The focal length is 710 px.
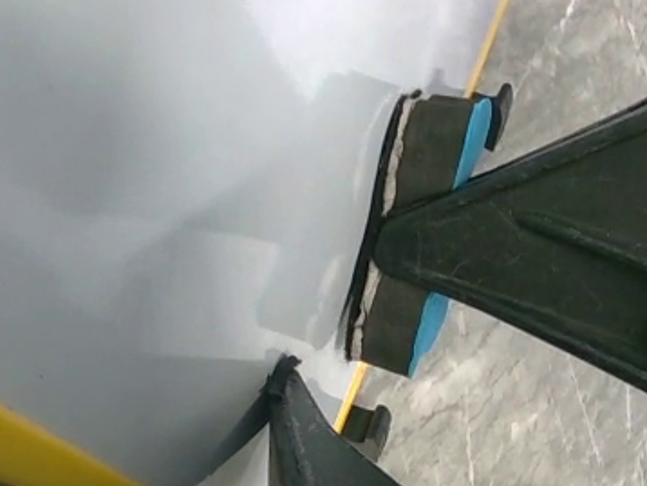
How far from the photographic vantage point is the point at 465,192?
6.73 inches

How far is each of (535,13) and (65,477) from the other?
36.9 centimetres

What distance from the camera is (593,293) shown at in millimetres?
163

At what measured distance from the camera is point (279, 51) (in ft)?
0.374

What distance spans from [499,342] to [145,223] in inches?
10.97

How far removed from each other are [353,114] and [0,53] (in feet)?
0.312

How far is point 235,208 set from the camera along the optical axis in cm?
11.4

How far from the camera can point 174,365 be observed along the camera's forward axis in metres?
0.107

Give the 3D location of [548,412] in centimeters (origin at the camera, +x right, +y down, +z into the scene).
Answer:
(11.2, 8.6, 36.6)

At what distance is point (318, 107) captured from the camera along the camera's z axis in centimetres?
13.5

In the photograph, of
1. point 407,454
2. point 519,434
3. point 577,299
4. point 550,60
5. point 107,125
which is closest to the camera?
point 107,125

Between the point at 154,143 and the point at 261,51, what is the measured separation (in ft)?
0.092

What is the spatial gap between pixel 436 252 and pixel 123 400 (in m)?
0.098

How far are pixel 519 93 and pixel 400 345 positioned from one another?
8.99 inches

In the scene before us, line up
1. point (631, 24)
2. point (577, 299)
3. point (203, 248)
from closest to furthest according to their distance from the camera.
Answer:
point (203, 248)
point (577, 299)
point (631, 24)

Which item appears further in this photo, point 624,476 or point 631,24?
point 631,24

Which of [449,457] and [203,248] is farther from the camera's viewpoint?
[449,457]

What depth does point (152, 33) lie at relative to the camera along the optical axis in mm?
83

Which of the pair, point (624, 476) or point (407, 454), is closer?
point (407, 454)

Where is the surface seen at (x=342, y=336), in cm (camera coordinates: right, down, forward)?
(0.5, 2.5, 19.0)

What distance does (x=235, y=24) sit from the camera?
0.326 ft

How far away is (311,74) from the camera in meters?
0.128

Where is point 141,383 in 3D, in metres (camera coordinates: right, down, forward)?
(-0.026, 0.020, 0.099)
